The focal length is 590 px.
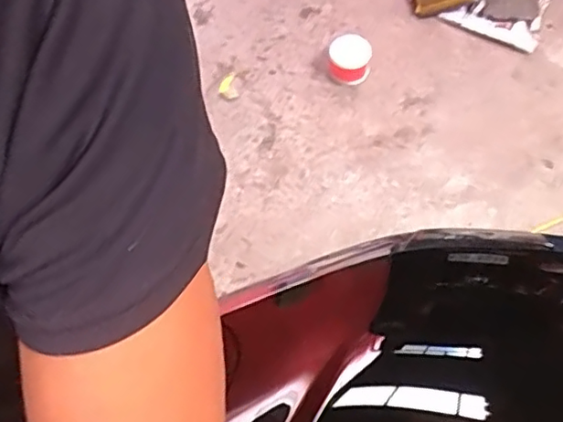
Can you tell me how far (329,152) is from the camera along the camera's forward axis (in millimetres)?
1572

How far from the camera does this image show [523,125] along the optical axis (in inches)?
63.39

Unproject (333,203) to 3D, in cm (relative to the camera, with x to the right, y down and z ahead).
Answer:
(13.3, -2.1, 149.4)

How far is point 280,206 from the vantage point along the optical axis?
4.927ft

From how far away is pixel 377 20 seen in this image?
183.0 centimetres

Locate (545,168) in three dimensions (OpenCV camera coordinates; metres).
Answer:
(0.706, -0.114, 1.528)

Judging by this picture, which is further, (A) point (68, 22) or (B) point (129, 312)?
(B) point (129, 312)

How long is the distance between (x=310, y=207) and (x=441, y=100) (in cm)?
51.6

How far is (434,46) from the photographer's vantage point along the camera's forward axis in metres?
1.775

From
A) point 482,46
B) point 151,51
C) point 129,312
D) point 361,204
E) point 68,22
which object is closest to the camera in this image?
point 68,22

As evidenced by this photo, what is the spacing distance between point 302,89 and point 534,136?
26.67 inches

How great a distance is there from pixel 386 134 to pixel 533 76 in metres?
0.485

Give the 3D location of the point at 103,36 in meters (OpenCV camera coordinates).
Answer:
(-0.053, -0.052, 0.178)

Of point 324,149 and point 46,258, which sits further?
point 324,149

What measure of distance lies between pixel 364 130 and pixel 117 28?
1.475 meters

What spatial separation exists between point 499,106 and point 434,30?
0.352 meters

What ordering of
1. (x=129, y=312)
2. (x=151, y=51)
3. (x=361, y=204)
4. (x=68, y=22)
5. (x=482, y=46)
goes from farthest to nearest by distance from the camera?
(x=482, y=46), (x=361, y=204), (x=129, y=312), (x=151, y=51), (x=68, y=22)

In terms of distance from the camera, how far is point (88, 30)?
0.175m

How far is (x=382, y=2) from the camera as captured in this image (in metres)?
1.883

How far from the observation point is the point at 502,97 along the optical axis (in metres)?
1.654

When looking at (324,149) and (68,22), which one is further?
(324,149)

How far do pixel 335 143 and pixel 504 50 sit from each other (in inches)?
24.06

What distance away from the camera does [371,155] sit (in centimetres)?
155.1
